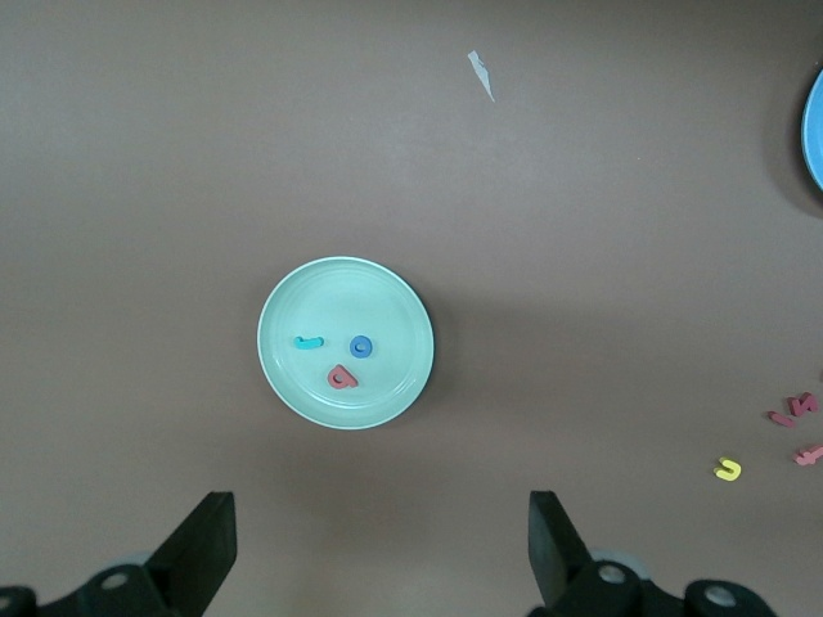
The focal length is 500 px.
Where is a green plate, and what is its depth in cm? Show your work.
Location: (336, 301)
Endpoints: (257, 343), (432, 343)
Span in pixels = 432 - 257 = 175 px
Real span ~ 19.5 cm
Distance = focal length * real span / span in pixels = 500 * 19.5 / 175 = 55.7 cm
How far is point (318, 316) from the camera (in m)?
0.565
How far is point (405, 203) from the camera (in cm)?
53.9
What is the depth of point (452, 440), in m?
0.588
